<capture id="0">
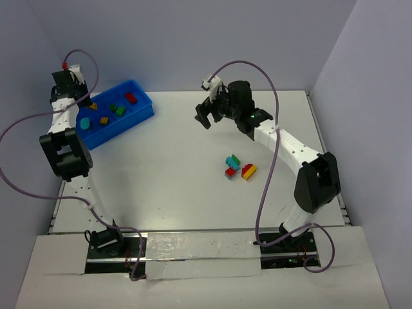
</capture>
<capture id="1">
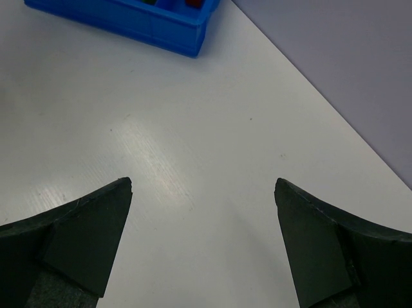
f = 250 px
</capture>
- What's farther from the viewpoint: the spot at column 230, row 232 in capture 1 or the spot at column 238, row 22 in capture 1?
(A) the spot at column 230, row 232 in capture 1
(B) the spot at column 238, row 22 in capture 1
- (B)
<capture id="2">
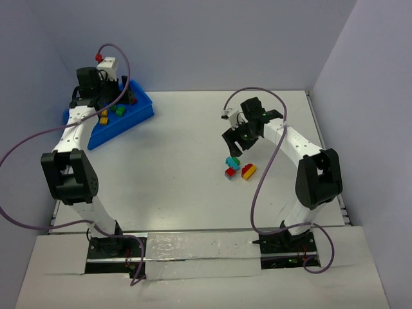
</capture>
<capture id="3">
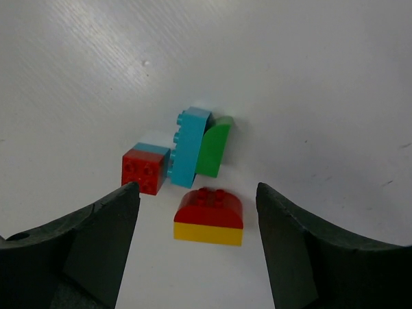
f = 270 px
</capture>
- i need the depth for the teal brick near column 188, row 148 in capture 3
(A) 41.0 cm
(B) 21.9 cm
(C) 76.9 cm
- (B)
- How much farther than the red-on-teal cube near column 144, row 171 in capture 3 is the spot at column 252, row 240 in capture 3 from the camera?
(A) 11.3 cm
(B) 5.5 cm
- (B)
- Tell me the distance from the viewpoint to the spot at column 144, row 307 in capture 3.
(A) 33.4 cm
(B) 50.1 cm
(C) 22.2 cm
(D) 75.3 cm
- (A)
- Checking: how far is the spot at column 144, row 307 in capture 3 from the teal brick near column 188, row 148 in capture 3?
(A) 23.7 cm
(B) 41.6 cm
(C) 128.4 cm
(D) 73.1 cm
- (A)
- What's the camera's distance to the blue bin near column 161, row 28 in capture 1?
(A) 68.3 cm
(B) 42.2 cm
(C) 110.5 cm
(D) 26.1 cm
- (B)
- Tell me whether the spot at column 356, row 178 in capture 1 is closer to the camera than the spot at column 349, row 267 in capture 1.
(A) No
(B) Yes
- (A)
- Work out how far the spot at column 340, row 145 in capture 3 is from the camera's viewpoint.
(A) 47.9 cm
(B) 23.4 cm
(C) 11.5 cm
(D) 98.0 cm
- (B)
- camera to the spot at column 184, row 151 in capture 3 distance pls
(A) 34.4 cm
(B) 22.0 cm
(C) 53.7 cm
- (B)
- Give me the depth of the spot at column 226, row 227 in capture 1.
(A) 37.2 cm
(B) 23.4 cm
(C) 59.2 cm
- (A)
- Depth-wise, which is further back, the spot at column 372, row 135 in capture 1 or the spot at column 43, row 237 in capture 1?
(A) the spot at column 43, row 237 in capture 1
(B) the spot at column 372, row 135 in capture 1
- (B)
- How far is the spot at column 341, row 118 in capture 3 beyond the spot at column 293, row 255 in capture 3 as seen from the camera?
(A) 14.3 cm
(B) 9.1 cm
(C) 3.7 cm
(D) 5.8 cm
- (A)
